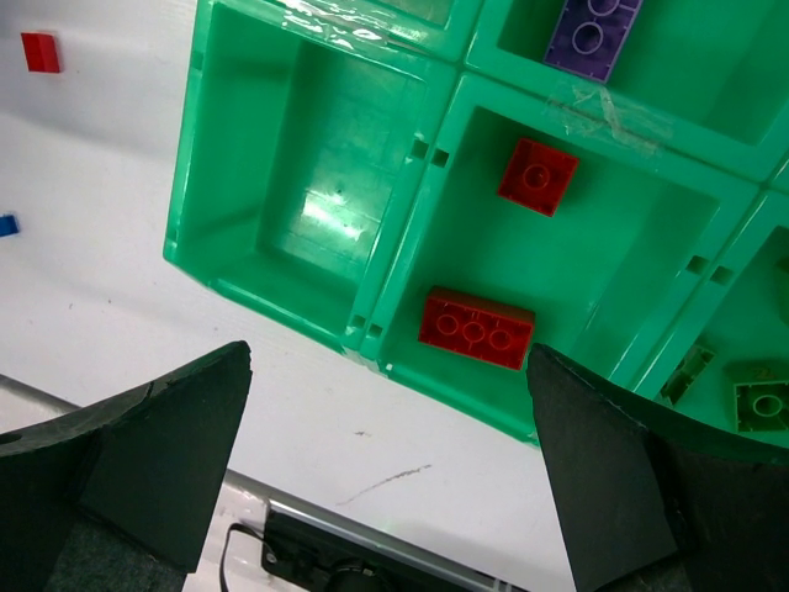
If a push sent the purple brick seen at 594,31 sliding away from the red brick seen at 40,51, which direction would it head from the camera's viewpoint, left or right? Right.
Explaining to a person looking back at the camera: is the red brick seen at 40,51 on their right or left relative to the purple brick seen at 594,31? Right.
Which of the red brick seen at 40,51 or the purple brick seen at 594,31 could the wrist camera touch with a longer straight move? The red brick.
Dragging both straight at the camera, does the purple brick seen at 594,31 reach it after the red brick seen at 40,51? No.
